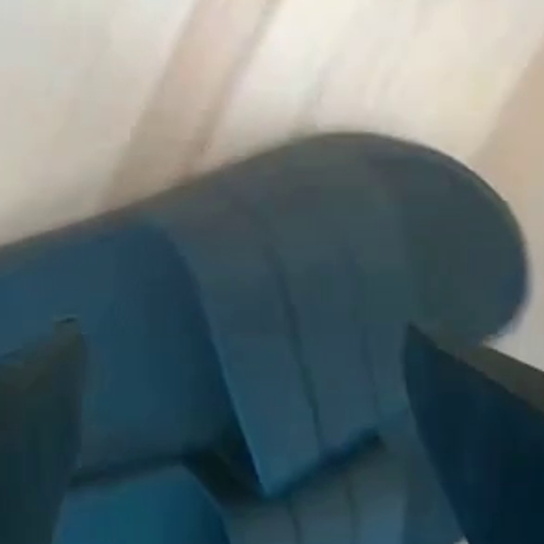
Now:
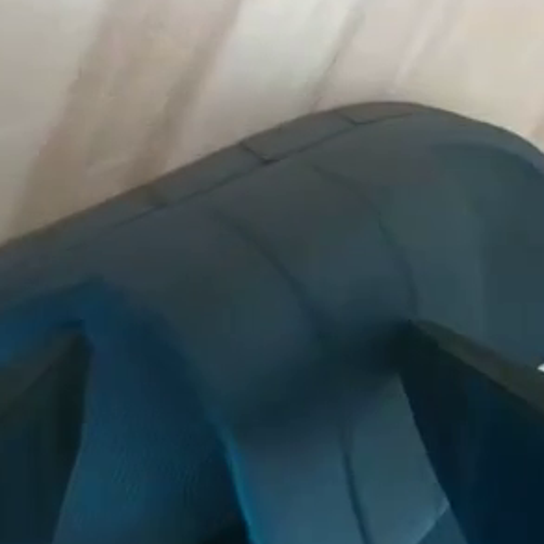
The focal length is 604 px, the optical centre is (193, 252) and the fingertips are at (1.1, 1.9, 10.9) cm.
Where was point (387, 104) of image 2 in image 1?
[349, 129]
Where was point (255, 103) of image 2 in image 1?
[259, 131]
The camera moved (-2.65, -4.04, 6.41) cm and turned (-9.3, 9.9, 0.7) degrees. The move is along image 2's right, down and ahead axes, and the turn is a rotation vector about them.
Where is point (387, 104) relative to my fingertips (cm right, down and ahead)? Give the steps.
In image 1: (349, 129)
Lens distortion: small
Corrected for the turn = (349, 129) rotated by (9.3, -9.9, -0.7) degrees = (244, 26)
Parallax in x = 244 - 387 = -143 px
Pixels from centre = 244 - 193 = 51 px
Depth = (focal length * move right - pixels from centre * move ahead) / parallax = (604 * (-2.65) - 51 * 6.41) / (-143) = (-1600.6 - 326.91) / (-143) = -1927.51 / (-143) = 13.5 cm
Right of the camera = (x - centre x) * depth / focal length = (387 - 193) * 13.5 / 604 = 4.3 cm
Down from the camera = (y - centre y) * depth / focal length = (104 - 252) * 13.5 / 604 = -3.3 cm
Offset = (right, down, depth) - fingertips = (4.3, -3.3, 13.5) - (1.1, 1.9, 10.9) = (3.2, -5.2, 2.6) cm
Between the fingers? no
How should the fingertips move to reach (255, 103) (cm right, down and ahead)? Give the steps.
In image 1: (259, 131)
Lens distortion: small
Corrected for the turn = (259, 131) rotated by (9.3, -9.9, -0.7) degrees = (153, 25)
Parallax in x = 153 - 255 = -102 px
Pixels from centre = 153 - 193 = -40 px
Depth = (focal length * move right - pixels from centre * move ahead) / parallax = (604 * (-2.65) - (-40) * 6.41) / (-102) = (-1600.6 - (-256.4)) / (-102) = -1344.2 / (-102) = 13.2 cm
Right of the camera = (x - centre x) * depth / focal length = (255 - 193) * 13.2 / 604 = 1.4 cm
Down from the camera = (y - centre y) * depth / focal length = (103 - 252) * 13.2 / 604 = -3.3 cm
Offset = (right, down, depth) - fingertips = (1.4, -3.3, 13.2) - (1.1, 1.9, 10.9) = (0.3, -5.2, 2.3) cm
Between the fingers? no
